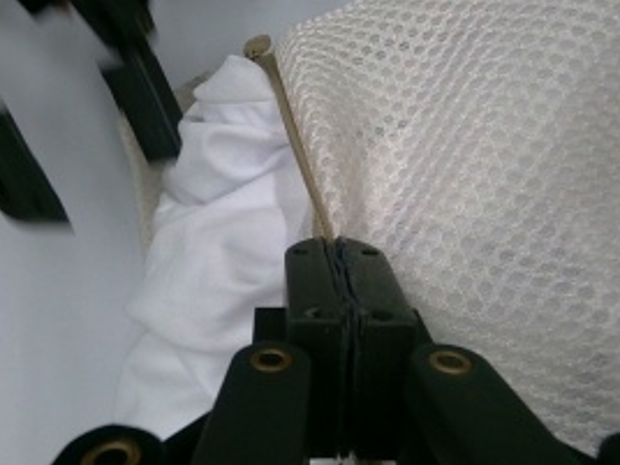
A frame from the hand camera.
[request] Looking at this photo, what's the depth of the cloth at column 218, row 230 (inches)? Digits only.
[reply] 6.4
[request] What depth does the camera see pixel column 58, row 181 at (inches)? Digits only.
[reply] 9.4
[request] Let me know the depth of pixel column 408, row 163. [inches] Digits only.
[reply] 6.4
